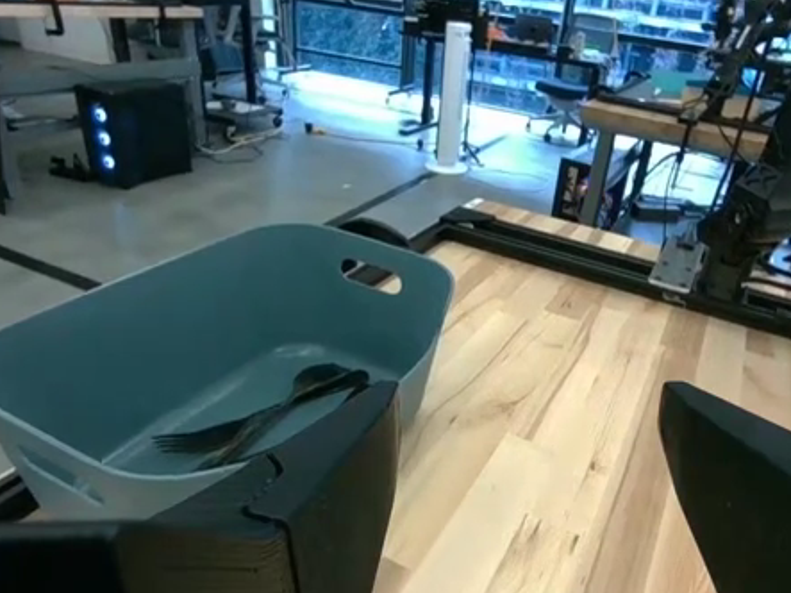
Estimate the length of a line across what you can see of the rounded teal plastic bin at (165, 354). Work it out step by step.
True size ≈ 28.2 cm
Edge pixels: (2, 446), (451, 280)
Size in pixels = √((451 - 2)² + (446 - 280)²) = 479 px
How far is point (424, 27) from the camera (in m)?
3.690
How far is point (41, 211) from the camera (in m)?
2.540
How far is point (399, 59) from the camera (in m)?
4.941
